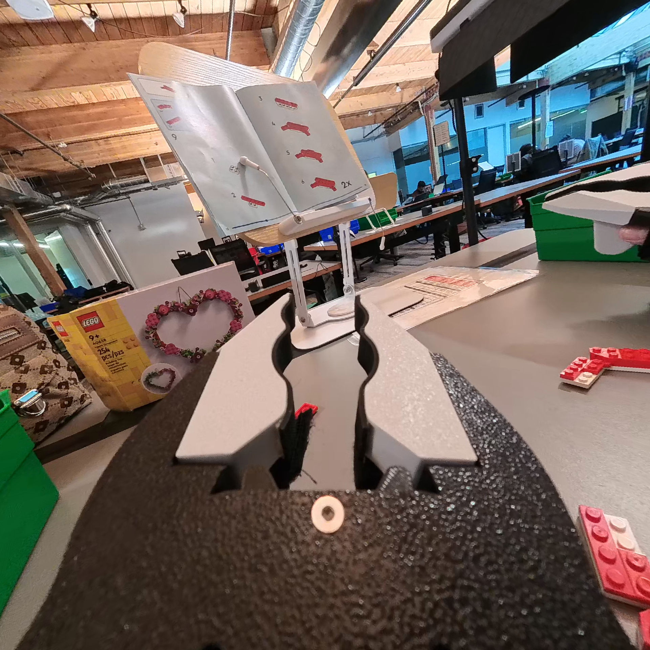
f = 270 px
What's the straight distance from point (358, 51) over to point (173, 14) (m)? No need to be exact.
2.00 m
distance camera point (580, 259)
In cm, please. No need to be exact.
41 cm
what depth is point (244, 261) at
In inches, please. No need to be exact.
133 in
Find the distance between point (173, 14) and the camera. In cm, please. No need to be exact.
286 cm
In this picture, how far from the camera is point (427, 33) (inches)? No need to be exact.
178 in
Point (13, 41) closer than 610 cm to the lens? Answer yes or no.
yes
